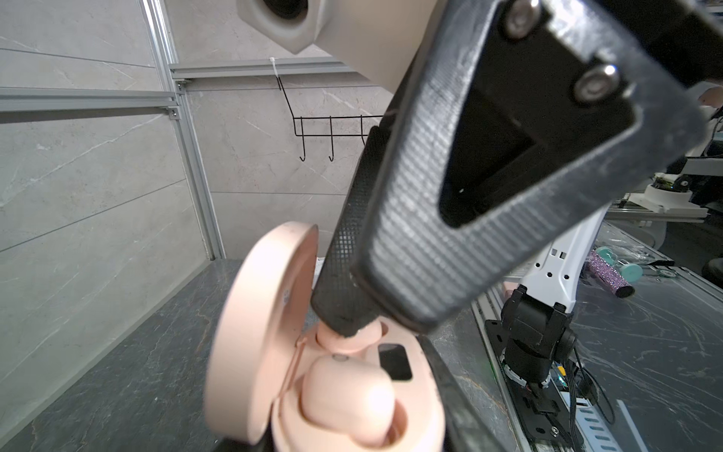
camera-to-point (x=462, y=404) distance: 62 millimeters
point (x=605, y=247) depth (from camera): 716 millimeters
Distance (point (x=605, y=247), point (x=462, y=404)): 937 millimeters
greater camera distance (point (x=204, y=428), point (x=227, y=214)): point (x=227, y=214)
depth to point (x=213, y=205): 767 millimeters
